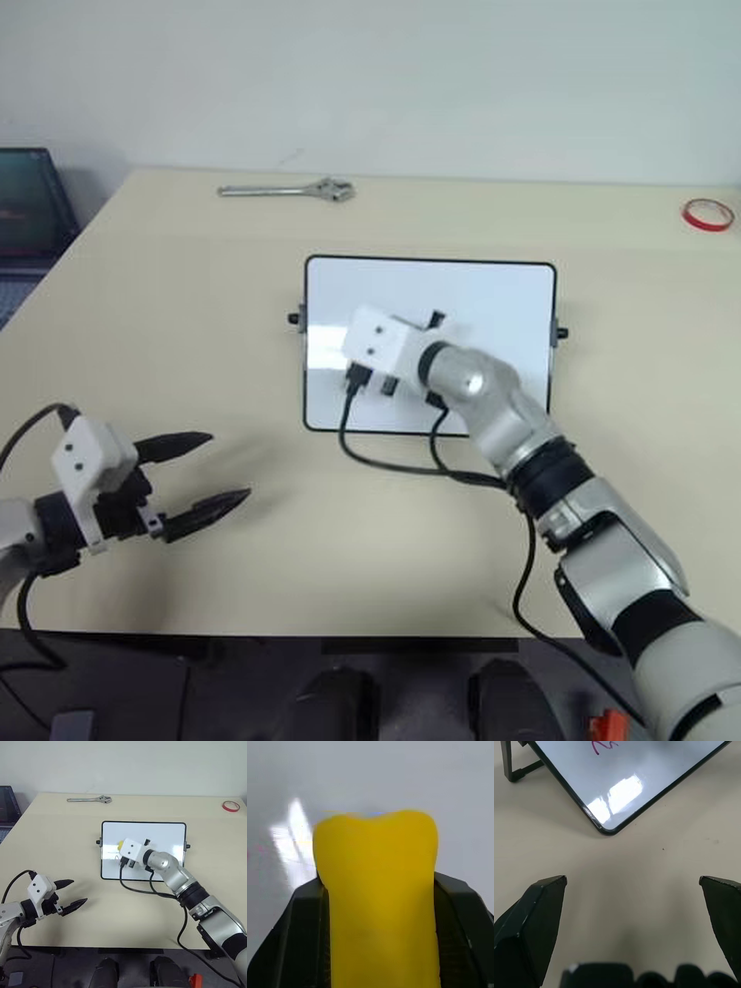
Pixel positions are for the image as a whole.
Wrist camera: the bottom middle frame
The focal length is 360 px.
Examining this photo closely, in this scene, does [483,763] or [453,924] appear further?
[483,763]

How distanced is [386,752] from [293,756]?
0.112 feet

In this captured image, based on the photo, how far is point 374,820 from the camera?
9.5cm

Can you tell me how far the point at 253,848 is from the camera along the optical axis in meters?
0.116

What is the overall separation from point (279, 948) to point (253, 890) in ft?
0.157

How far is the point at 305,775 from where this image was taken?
0.414ft

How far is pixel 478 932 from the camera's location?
7.2 cm

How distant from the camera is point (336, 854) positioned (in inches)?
3.58

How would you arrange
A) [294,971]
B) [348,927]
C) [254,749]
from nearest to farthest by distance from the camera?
[294,971], [348,927], [254,749]

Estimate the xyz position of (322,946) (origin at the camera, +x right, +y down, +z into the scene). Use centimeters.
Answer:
(-0.9, 1.6, 7.0)

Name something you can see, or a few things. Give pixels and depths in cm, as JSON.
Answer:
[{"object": "eraser", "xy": [381, 939], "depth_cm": 8.3}]

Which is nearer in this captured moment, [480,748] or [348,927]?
[348,927]

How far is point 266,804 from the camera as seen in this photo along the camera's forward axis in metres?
0.121

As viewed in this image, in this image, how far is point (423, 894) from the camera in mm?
89

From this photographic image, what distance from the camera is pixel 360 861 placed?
0.296 ft

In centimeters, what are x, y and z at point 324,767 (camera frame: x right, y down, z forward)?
(-1.7, -3.5, 12.8)
